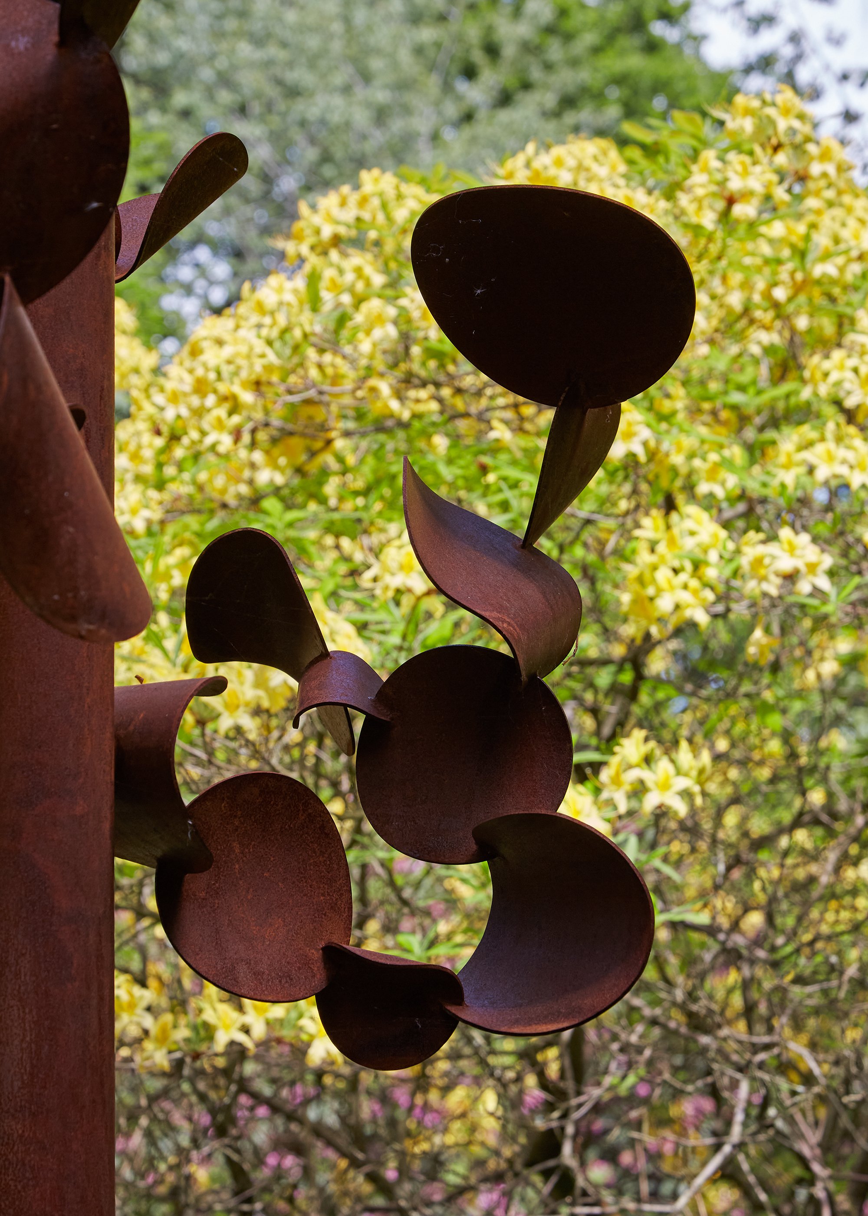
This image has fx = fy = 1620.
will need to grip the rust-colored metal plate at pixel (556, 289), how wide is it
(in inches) 15.7
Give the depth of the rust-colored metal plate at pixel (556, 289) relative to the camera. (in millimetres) 2232
